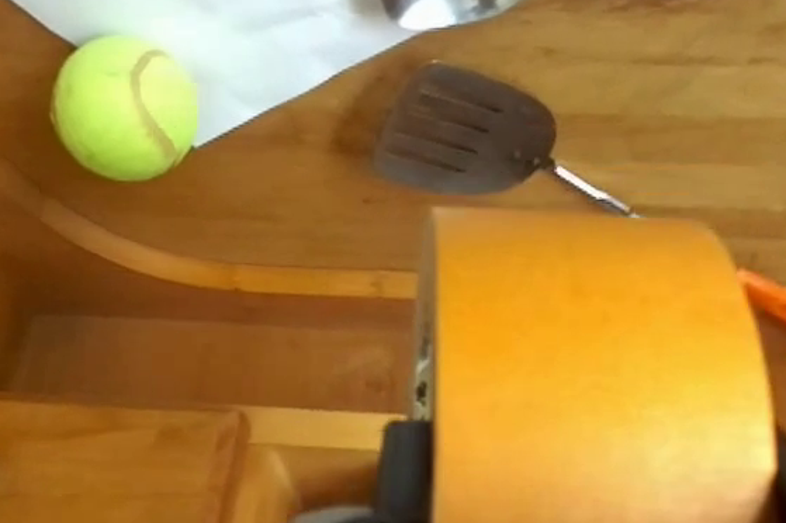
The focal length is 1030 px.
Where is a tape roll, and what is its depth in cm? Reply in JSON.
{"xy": [599, 426], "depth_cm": 14.5}
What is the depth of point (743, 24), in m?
0.412
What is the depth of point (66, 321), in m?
0.653
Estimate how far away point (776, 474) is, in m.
0.145
